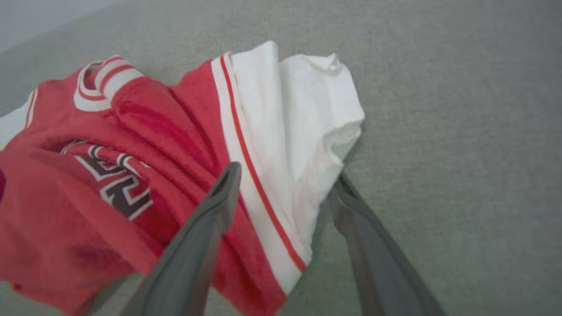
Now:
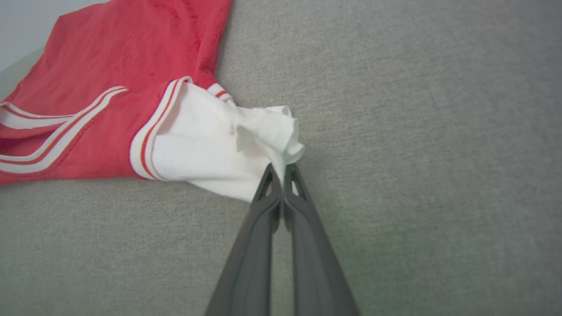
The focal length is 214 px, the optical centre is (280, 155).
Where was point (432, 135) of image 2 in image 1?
[468, 208]
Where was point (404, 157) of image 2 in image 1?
[437, 231]
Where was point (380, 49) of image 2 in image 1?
[413, 98]
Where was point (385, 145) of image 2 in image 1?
[417, 215]
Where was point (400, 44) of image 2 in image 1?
[436, 95]
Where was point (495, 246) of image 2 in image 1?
out of view
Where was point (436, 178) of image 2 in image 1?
[469, 258]
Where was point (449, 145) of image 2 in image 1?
[485, 221]
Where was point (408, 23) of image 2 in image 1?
[444, 69]
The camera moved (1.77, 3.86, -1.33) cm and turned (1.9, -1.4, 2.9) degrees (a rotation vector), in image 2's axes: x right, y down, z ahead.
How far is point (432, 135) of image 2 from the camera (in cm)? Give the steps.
Match in image 1: (468, 208)
Lens distortion: too large to triangulate
Depth ≈ 12.1 cm
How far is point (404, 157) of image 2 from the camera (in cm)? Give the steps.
Match in image 1: (437, 231)
Lens distortion: small
With the camera's turn undone = (437, 231) rotated by (-1.9, 1.4, -2.9) degrees = (451, 232)
Shift in y = 232 - 157 = 75 px
Pixels from centre = 232 - 155 = 77 px
Depth = (focal length * move down - pixels from centre * move ahead) / shift = (214 * 3.86 - 77 * (-1.33)) / 75 = (826.04 - (-102.41)) / 75 = 928.45 / 75 = 12.4 cm
